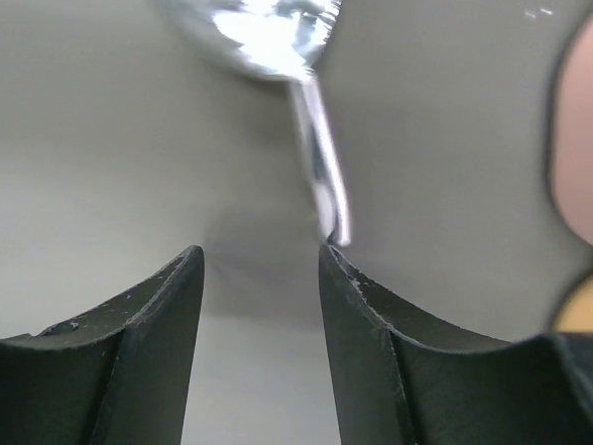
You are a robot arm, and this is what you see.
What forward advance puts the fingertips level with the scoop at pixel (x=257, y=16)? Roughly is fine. Something like 5 cm.
